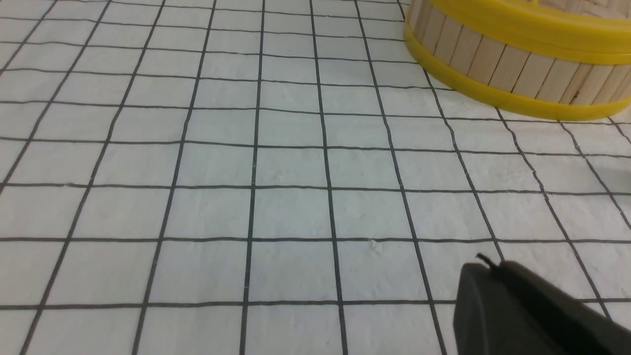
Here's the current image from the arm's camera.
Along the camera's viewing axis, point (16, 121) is 11.9 inches out.
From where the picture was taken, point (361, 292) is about 9.1 inches away.
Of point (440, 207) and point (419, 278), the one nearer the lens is point (419, 278).
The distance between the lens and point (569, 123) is 14.0 inches.
